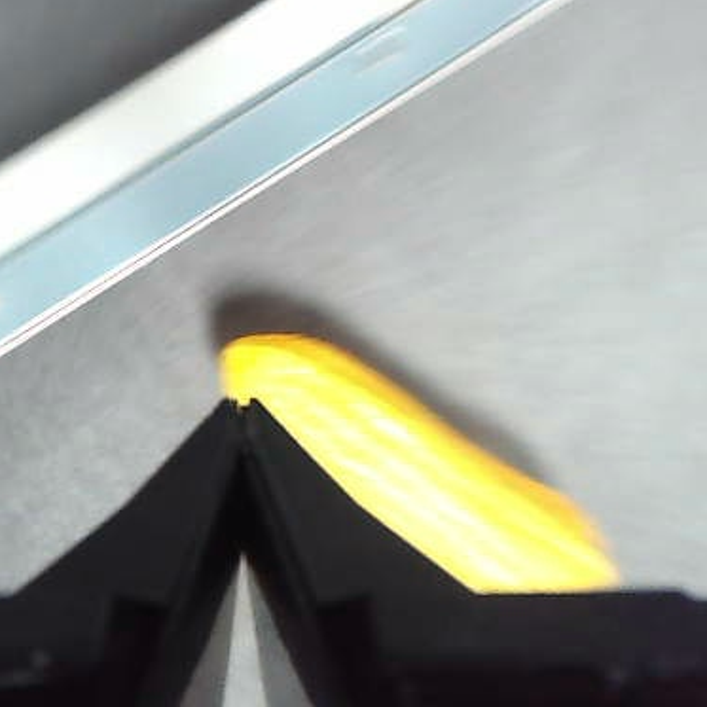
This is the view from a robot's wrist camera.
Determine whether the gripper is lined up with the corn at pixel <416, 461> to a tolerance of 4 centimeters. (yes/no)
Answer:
No.
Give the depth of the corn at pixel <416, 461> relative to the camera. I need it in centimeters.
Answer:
24.4
